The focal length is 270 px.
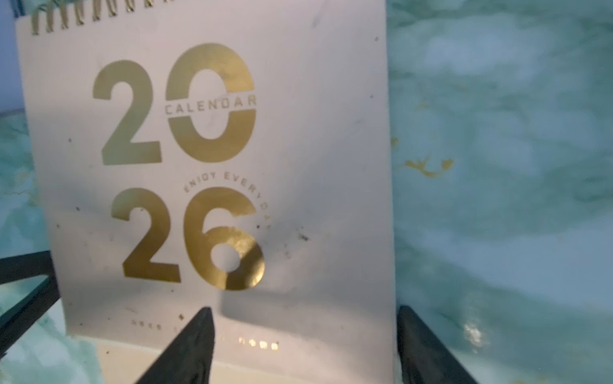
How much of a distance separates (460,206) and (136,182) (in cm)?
11.9

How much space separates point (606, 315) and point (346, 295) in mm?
75

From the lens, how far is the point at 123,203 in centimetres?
11.1

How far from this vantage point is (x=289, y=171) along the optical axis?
0.304ft

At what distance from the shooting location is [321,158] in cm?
9.0

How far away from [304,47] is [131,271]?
114 millimetres

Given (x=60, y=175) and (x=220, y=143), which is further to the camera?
(x=60, y=175)

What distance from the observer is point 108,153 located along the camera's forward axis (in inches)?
4.19

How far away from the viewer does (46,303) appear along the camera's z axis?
0.457ft

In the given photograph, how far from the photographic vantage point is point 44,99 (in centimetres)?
10.9

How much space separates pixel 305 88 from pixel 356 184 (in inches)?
1.31

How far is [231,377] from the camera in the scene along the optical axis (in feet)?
0.41

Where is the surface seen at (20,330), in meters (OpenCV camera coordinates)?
(-0.143, 0.064, 0.136)

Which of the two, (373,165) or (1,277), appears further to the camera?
(1,277)

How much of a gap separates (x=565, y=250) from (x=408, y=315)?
0.161 feet

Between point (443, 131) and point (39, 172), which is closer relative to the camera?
point (443, 131)

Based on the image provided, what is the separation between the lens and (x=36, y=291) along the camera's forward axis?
13.7cm

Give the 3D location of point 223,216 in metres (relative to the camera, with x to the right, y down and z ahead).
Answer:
(-0.032, 0.008, 0.102)

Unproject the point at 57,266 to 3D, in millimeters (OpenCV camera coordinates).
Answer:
(-123, 34, 132)

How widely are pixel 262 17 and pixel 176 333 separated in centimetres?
12.7

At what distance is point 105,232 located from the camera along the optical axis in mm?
118
